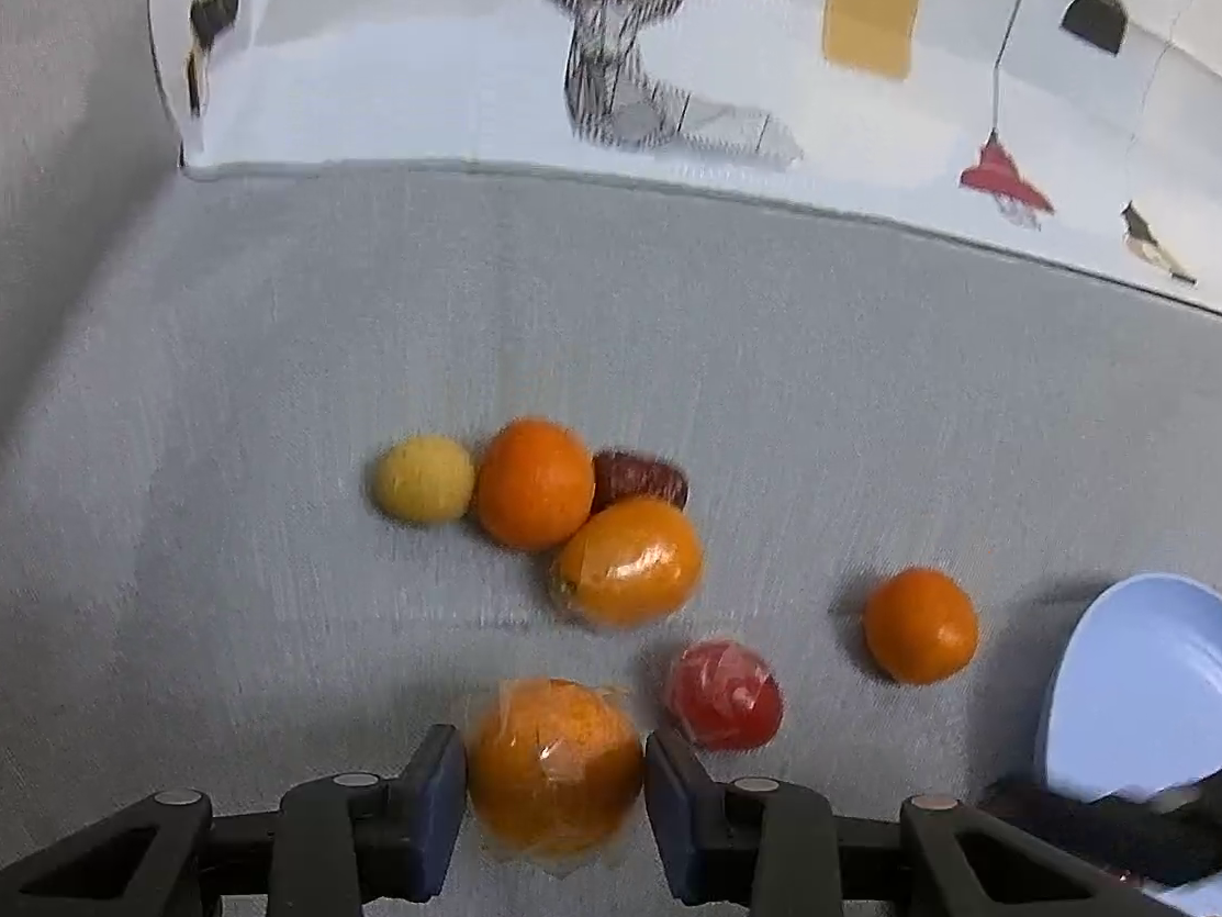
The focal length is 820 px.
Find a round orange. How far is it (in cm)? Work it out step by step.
Location: (557, 764)
Edge pixels: (555, 680), (555, 860)
Apparent size = 860 - 680 = 180 px
Physical size: about 3.4 cm
Depth = focal length * physical size / apparent size = 820 * 3.4 / 180 = 15.5 cm
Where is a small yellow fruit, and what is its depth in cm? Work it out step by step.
Location: (422, 482)
Edge pixels: (373, 479), (473, 479)
Apparent size = 473 - 373 = 100 px
Physical size: about 3.0 cm
Depth = focal length * physical size / apparent size = 820 * 3.0 / 100 = 24.6 cm
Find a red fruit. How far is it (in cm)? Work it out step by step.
Location: (721, 690)
Edge pixels: (664, 694), (781, 694)
Apparent size = 781 - 664 = 117 px
Physical size: about 3.3 cm
Depth = focal length * physical size / apparent size = 820 * 3.3 / 117 = 23.1 cm
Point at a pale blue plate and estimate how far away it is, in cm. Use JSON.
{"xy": [1166, 685], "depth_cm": 27.1}
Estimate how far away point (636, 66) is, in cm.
38.0
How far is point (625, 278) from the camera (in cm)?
31.8
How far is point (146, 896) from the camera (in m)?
0.068
